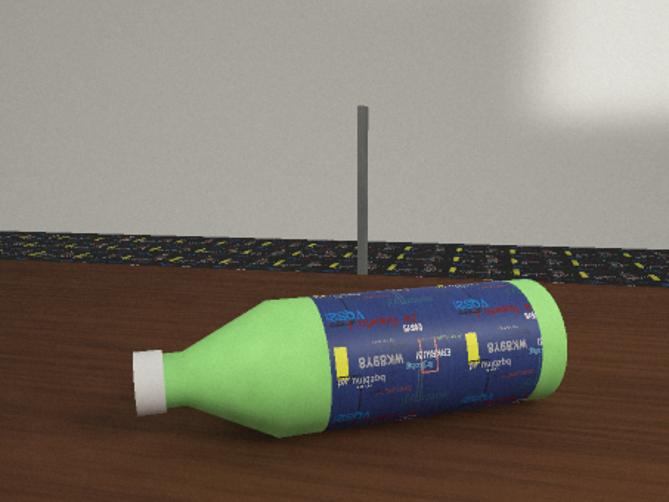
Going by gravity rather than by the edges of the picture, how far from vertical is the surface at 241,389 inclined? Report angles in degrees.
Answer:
approximately 2°
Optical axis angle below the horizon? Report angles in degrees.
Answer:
approximately 10°
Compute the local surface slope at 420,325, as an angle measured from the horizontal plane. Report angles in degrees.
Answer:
approximately 48°
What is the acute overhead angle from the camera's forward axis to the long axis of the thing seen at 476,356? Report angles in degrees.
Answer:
approximately 73°
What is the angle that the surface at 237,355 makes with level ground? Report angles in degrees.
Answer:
approximately 55°
